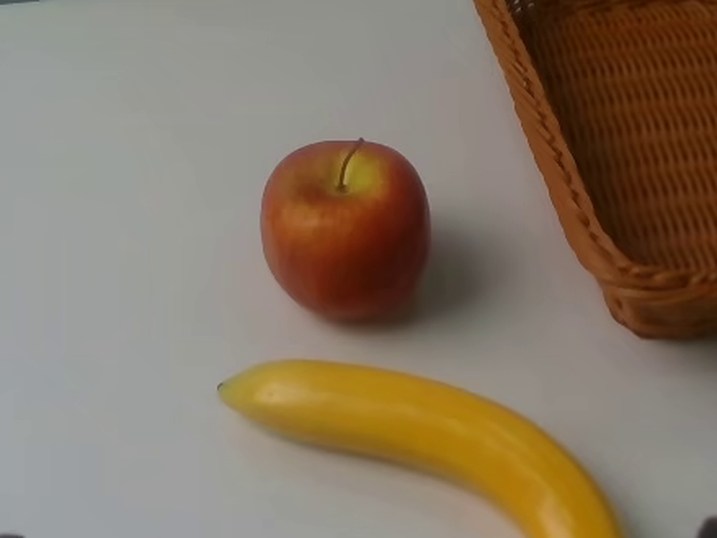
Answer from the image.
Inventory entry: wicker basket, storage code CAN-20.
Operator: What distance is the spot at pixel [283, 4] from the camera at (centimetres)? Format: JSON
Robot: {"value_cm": 65.4}
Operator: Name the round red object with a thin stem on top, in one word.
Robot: Apple
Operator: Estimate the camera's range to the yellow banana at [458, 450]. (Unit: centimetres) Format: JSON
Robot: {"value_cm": 40.7}
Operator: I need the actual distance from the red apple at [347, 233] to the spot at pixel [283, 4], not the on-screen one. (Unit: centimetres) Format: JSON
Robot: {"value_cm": 27.5}
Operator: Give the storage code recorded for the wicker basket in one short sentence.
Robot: The storage code recorded for the wicker basket is CAN-20.
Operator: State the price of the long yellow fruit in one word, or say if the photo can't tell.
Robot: Unknown
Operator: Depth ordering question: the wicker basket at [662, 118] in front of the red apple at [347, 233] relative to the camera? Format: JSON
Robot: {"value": false}
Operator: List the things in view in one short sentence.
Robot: An apple, a banana and part of a brown wicker basket are on a pale surface.
